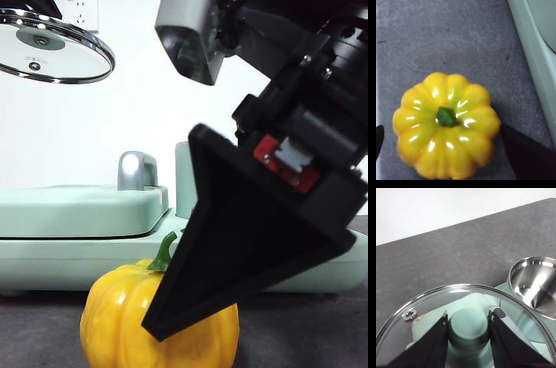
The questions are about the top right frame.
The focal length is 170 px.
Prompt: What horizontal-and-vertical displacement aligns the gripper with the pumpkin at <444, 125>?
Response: 0.1 centimetres to the right / 1.0 centimetres up.

